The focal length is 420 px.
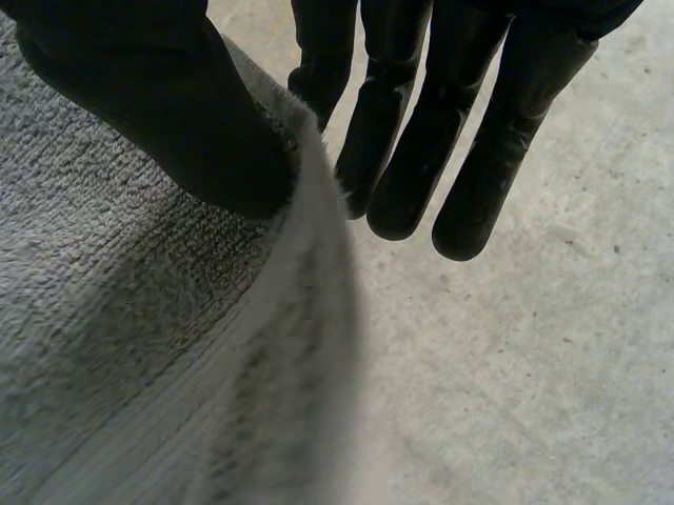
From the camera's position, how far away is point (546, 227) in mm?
643

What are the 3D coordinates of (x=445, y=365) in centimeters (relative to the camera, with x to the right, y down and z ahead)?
(18.1, 18.7, 66.5)

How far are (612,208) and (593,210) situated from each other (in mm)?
26

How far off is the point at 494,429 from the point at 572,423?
0.110 metres

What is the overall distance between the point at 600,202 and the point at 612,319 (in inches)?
6.90

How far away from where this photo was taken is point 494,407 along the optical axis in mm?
637

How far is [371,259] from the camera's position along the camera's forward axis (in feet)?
2.358

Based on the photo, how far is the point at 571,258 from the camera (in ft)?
2.060

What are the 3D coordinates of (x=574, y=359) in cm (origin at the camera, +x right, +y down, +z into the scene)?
(35.9, 16.4, 61.2)

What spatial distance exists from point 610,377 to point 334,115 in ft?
2.012

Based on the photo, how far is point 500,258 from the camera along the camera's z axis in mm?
658

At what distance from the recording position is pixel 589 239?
24.54 inches

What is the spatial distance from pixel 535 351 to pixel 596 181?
27.7 centimetres

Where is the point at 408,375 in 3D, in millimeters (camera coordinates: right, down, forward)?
(123, 207, 681)

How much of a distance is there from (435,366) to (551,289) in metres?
0.215

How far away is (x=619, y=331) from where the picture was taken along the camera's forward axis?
599mm

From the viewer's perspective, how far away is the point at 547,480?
1.992 feet

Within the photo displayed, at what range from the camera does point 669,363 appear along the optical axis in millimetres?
577
